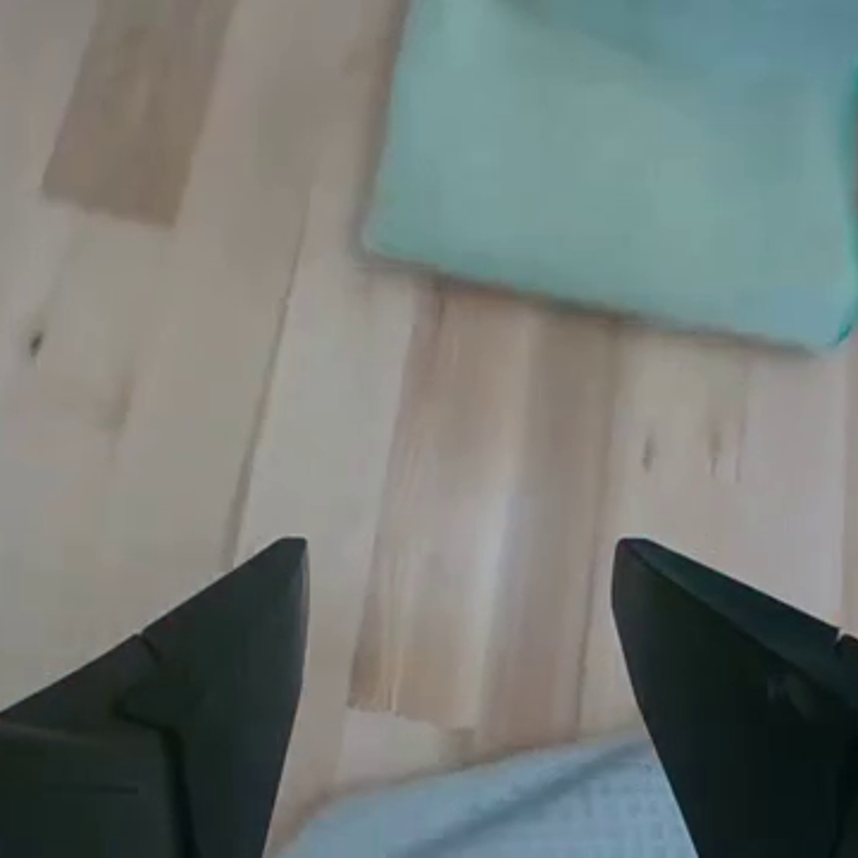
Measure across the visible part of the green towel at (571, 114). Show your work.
True span: about 19.6 cm
Endpoints: (393, 78), (853, 173)
Apparent span = sqrt((853 - 393)^2 + (173 - 78)^2) = 470 px
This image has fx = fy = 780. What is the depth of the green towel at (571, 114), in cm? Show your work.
Depth = focal length * true span / apparent span = 780 * 19.6 / 470 = 32.5 cm
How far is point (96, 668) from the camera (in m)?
0.07
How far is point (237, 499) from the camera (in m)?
0.25
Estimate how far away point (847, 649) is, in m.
0.07
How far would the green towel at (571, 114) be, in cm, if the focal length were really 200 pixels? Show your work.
Depth = focal length * true span / apparent span = 200 * 19.6 / 470 = 8.3 cm
